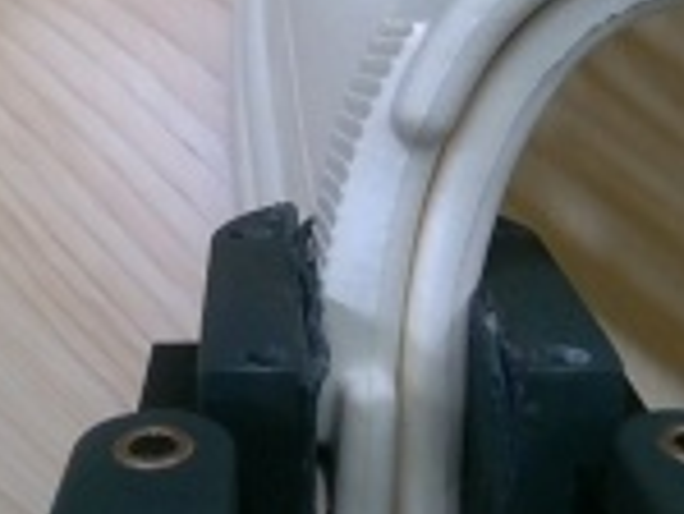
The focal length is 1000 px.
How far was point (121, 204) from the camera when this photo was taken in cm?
21.6

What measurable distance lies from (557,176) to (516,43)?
102mm

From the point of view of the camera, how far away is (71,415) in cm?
19.9

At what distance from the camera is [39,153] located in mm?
223

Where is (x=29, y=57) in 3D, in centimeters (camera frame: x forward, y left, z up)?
(23.4, 7.5, 4.8)

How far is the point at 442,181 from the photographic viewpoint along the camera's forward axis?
0.091 meters

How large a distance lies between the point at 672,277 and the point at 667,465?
122 mm

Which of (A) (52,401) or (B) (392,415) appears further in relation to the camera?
(A) (52,401)

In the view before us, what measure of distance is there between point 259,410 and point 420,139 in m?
0.029

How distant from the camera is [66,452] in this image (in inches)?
7.74

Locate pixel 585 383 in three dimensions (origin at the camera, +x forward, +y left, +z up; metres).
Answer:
(0.076, -0.018, -0.009)

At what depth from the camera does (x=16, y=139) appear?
225mm

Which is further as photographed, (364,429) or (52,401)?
(52,401)

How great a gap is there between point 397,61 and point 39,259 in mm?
142

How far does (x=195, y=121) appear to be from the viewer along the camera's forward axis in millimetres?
222

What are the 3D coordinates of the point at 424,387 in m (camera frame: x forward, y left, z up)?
(0.088, -0.007, -0.011)

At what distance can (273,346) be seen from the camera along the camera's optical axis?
8.0 cm

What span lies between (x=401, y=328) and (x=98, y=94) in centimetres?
15.8

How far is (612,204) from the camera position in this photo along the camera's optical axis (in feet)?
0.617
